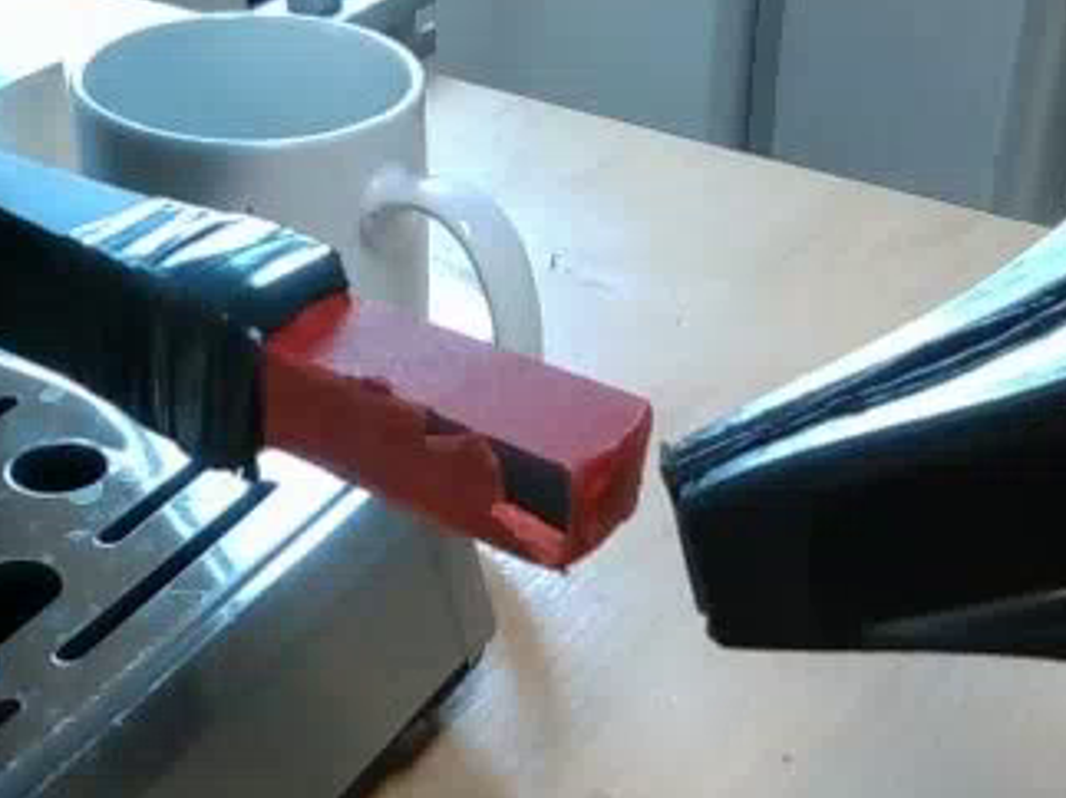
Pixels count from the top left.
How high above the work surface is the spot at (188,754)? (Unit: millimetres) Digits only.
48
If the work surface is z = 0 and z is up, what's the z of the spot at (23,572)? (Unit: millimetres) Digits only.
54
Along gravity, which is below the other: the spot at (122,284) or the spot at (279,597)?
spot at (279,597)
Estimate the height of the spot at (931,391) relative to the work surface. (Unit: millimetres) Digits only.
168
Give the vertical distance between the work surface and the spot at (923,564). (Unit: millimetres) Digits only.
152
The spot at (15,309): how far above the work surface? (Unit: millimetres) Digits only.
146
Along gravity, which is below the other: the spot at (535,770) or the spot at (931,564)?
spot at (535,770)
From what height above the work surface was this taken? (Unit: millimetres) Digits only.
274
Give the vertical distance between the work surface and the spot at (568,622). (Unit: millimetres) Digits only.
0
